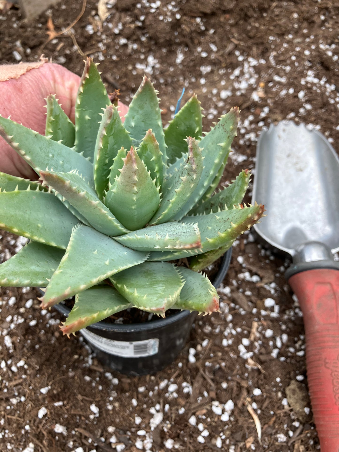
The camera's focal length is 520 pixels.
- dist the green succulent leaf at x=215, y=231 to the pot rim at x=154, y=322: 2.5 in
- the green succulent leaf at x=215, y=231 distance to camera: 9.9 in
- the pot rim camera range: 11.0 in
- more remote of pixel x=86, y=268 and the black plastic nursery pot at x=143, y=338: the black plastic nursery pot at x=143, y=338
